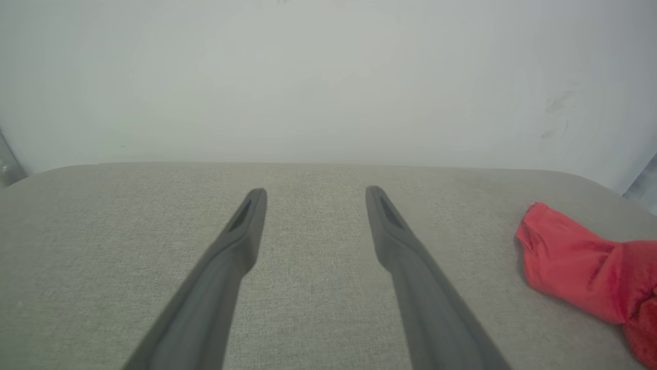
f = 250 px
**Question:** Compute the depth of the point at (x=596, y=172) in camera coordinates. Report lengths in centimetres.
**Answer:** About 80.0 cm from the camera.

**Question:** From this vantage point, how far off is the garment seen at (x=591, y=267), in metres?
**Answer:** Depth: 0.241 m.

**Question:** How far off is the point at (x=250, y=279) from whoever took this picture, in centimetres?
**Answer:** About 22.7 cm.

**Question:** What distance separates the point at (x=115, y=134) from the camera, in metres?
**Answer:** 0.570 m from the camera.

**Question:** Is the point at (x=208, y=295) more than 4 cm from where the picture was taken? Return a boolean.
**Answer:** true

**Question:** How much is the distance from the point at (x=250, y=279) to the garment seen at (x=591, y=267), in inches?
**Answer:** They're about 13.4 in apart.

